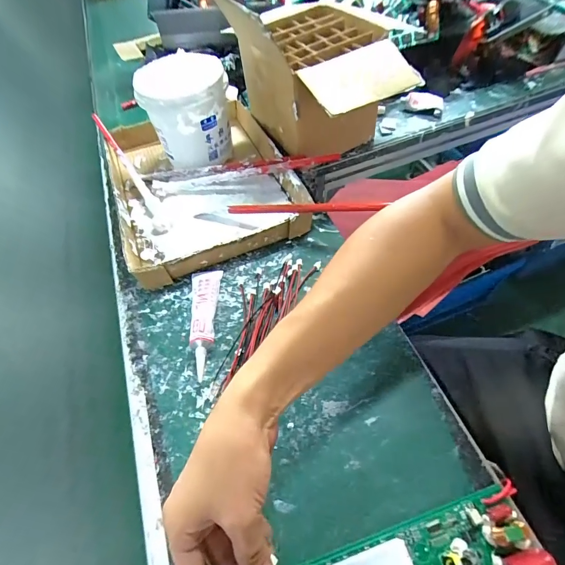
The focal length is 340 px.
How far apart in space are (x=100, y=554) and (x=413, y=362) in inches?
47.57

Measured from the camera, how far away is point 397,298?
0.984 feet

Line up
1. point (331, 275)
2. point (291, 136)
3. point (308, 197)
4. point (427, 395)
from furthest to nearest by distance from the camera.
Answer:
point (291, 136) → point (308, 197) → point (427, 395) → point (331, 275)

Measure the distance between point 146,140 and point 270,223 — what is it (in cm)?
30.3

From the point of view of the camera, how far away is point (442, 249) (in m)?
0.292

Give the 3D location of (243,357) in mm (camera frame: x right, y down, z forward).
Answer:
(-40, 77, 355)

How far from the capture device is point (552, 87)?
0.552 m

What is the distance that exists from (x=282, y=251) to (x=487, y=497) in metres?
0.313

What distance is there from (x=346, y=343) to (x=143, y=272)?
24.5cm

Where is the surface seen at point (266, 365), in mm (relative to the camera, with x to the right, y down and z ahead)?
(-11, 58, 241)

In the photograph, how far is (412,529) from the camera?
10.55 inches

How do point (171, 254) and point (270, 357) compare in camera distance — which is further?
point (171, 254)

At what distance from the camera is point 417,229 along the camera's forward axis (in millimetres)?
280

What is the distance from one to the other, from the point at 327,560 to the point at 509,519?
0.465 ft

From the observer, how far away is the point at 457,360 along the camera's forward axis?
1.746ft

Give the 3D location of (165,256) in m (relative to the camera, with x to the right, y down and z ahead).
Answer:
(-0.152, -0.034, 0.447)

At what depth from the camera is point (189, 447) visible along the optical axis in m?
0.318

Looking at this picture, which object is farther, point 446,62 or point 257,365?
point 446,62

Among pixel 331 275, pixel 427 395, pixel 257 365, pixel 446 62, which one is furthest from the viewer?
pixel 446 62

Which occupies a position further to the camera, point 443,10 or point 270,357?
point 443,10

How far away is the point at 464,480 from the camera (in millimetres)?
289

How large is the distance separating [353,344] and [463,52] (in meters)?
0.603

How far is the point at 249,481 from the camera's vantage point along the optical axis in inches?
8.65
